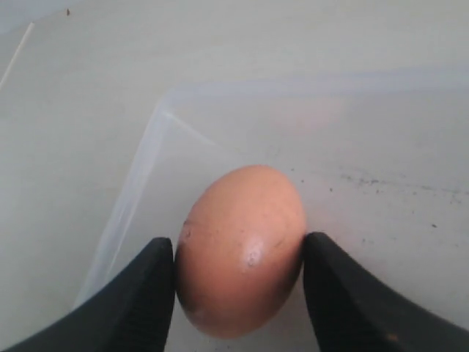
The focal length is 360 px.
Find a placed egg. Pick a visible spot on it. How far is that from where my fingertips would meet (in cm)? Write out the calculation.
Where the fingertips would meet: pixel (237, 263), depth ≈ 12.0 cm
Placed egg: pixel (238, 253), depth ≈ 9.7 cm
Ahead = object depth − fingertip depth = 9.7 − 12.0 = -2.3 cm
Right of the fingertips ≈ 0.0 cm
Down from the fingertips ≈ -0.9 cm
Straight-line distance = √(ahead² + right² + down²) = √((-2.3)² + 0.0² + (-0.9)²) = 2.5 cm
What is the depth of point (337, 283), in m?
0.09
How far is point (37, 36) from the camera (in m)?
0.47
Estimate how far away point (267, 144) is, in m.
0.17
